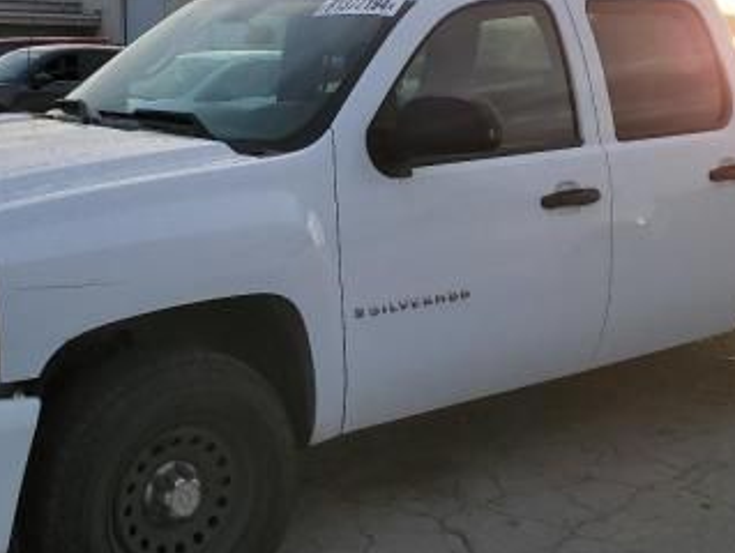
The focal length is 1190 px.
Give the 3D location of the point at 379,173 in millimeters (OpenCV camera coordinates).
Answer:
(35, -318, 3717)

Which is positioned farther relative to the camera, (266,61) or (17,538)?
(266,61)

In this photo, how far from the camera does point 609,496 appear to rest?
179 inches

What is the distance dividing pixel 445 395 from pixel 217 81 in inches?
53.2

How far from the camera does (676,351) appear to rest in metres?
6.51

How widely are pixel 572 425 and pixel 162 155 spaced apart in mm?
2586

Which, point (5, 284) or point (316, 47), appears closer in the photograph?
point (5, 284)

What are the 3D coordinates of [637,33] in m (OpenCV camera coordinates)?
(1.05, -0.95, 4.72)

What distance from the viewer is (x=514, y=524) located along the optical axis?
426cm

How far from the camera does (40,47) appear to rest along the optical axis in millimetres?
15496

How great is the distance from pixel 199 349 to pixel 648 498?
6.61ft

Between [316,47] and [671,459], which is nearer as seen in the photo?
[316,47]

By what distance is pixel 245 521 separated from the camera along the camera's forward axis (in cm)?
356

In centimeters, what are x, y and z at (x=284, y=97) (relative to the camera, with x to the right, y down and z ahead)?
(-27, -58, 387)

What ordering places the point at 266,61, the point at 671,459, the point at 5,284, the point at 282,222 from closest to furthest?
the point at 5,284, the point at 282,222, the point at 266,61, the point at 671,459

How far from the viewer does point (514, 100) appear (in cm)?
424

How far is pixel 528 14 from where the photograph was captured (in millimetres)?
4358

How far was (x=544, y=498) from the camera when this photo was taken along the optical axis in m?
4.50

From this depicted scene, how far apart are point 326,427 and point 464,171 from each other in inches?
37.9

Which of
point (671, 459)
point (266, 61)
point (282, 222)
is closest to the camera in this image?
point (282, 222)

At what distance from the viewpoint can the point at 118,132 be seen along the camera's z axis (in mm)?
3918

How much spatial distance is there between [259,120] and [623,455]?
7.29ft

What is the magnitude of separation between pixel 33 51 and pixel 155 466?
11.8m
